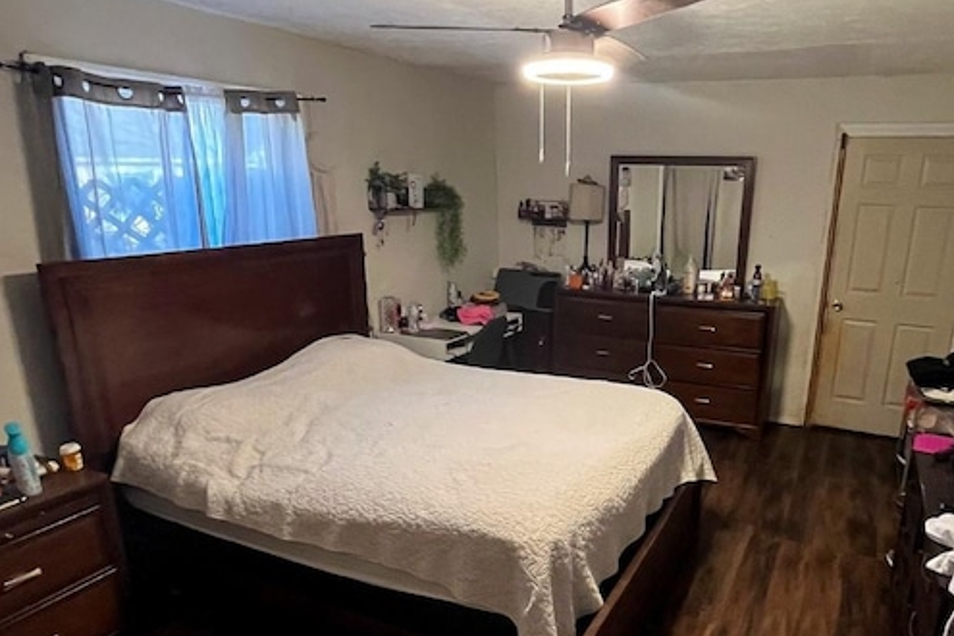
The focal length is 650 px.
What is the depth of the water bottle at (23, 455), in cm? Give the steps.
Edges: (11, 422), (34, 497)
Physical size ≈ 25.2 cm
Apparent size = sqrt((34 - 11)^2 + (497 - 422)^2) = 78 px
Depth = focal length * physical size / apparent size = 650 * 25.2 / 78 = 210.0 cm
